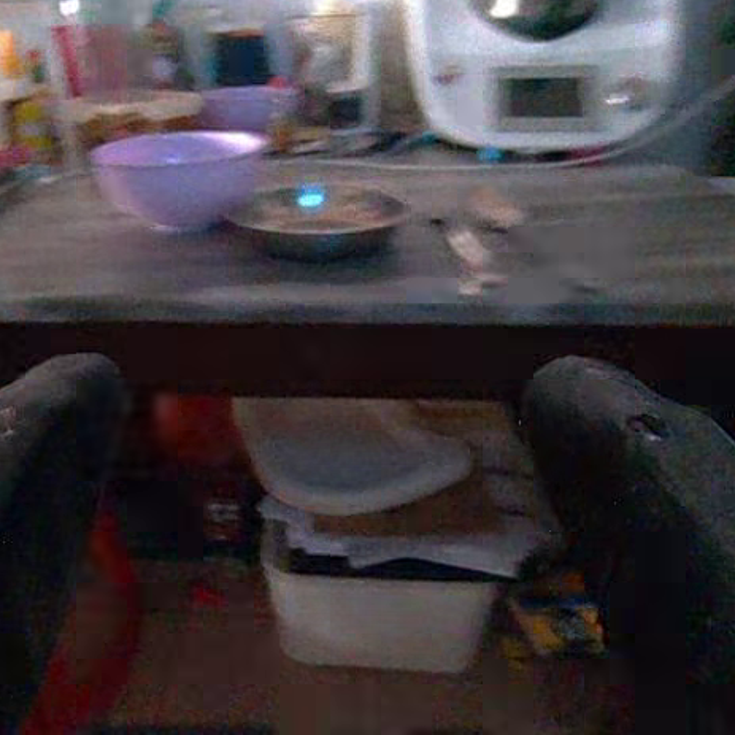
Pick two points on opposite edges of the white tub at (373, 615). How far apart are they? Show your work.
Real size ≈ 28.0 cm
Opposite edges: (270, 588), (480, 643)
Size in the image = √((480 - 270)² + (643 - 588)²) = 217 px
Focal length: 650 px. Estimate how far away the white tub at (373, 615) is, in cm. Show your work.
Depth = focal length · real size / size in the image = 650 · 28.0 / 217 = 83.9 cm
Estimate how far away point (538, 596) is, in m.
0.829
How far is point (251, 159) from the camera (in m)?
0.473
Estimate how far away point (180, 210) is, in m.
0.463
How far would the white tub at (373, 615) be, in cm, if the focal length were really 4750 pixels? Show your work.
Depth = focal length · real size / size in the image = 4750 · 28.0 / 217 = 612.9 cm
